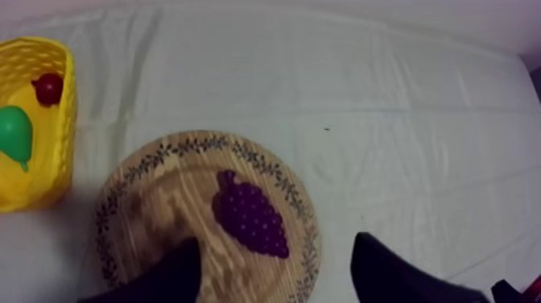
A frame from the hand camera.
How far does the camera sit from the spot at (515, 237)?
22 in, roughly.
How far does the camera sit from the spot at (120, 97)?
18 in, roughly.
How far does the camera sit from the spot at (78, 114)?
17 in, roughly.
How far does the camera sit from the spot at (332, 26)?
24 in, roughly.
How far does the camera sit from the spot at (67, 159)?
13 in, roughly.
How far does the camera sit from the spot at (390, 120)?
22 in, roughly.
